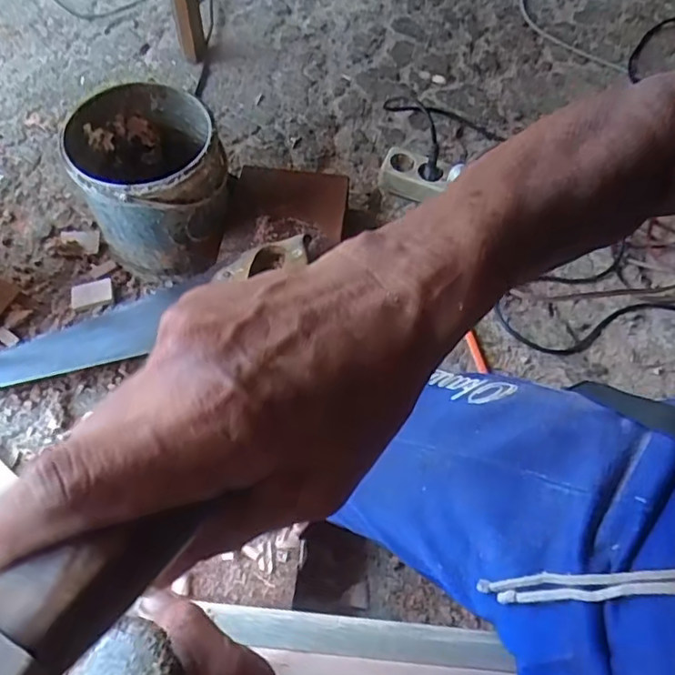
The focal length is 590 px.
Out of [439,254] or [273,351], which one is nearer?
[273,351]

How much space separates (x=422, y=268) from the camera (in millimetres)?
210

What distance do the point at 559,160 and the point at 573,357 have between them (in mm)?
565

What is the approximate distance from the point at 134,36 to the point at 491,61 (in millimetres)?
631

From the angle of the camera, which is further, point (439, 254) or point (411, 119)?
point (411, 119)

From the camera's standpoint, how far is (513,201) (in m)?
0.24

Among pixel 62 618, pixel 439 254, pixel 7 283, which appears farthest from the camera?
pixel 7 283

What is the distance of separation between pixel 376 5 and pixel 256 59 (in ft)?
0.88

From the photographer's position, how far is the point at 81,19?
105.8cm

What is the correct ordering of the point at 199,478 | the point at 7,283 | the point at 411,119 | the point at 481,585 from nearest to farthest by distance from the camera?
1. the point at 199,478
2. the point at 481,585
3. the point at 7,283
4. the point at 411,119

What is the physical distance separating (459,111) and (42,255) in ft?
2.25

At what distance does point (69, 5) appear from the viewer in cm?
107.8

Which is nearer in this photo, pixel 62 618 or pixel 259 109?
pixel 62 618

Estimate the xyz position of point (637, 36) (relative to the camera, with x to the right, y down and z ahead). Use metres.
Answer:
(0.555, -0.557, 1.101)

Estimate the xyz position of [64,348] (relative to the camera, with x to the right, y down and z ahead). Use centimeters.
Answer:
(-33.3, 1.4, 72.4)

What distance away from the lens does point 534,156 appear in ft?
0.87

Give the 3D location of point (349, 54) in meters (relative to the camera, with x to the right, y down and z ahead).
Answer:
(0.022, -0.497, 1.042)

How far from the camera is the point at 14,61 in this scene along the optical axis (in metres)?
1.01

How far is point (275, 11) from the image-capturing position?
108.9cm

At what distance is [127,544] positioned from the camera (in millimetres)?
154

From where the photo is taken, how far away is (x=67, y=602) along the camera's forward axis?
5.54 inches

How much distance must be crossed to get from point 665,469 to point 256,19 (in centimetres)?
101.1

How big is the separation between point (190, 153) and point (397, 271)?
0.70m
